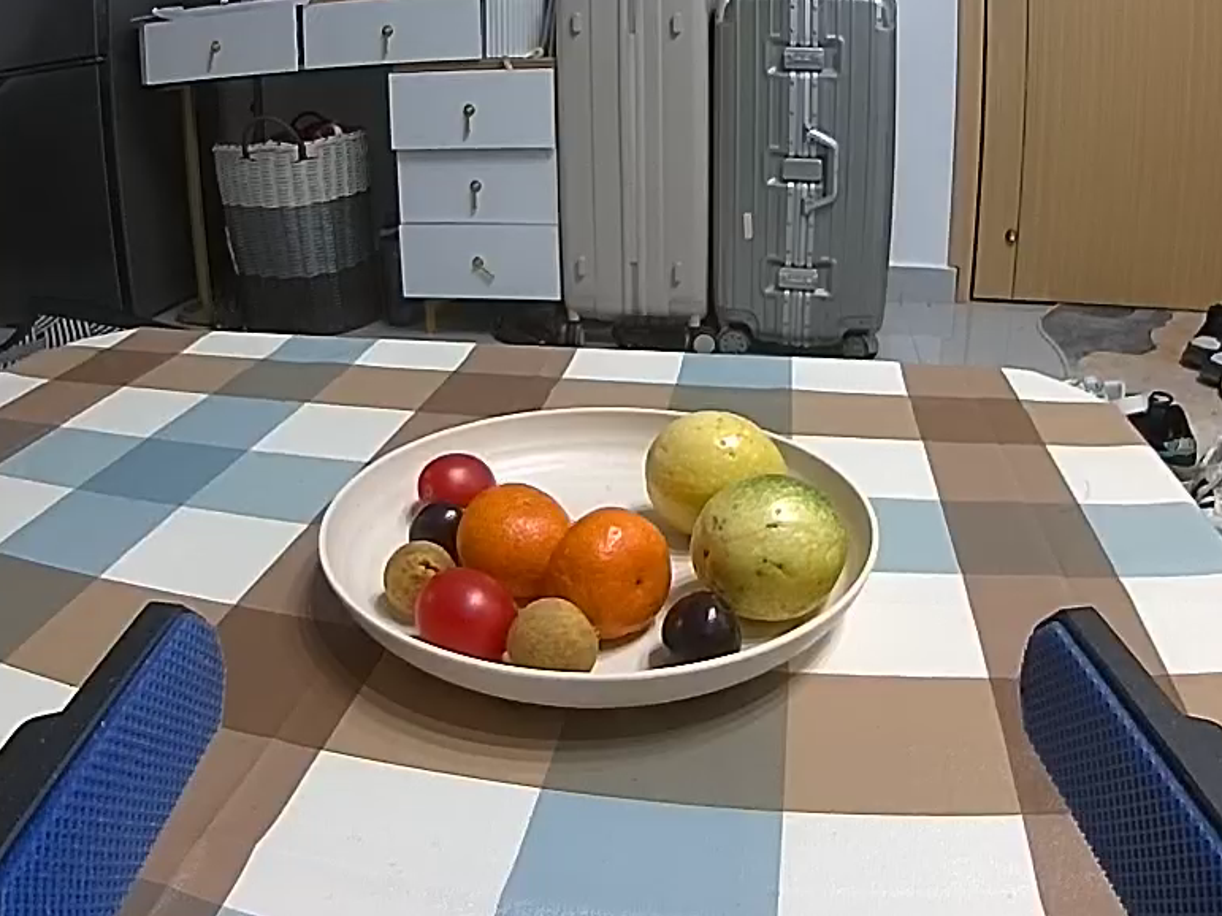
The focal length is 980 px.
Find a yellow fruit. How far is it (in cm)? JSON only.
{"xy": [714, 447], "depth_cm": 34.3}
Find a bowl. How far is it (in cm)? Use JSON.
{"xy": [580, 454], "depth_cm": 42.0}
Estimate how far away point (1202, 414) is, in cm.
155.3
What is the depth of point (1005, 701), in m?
0.268
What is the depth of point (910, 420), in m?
0.482
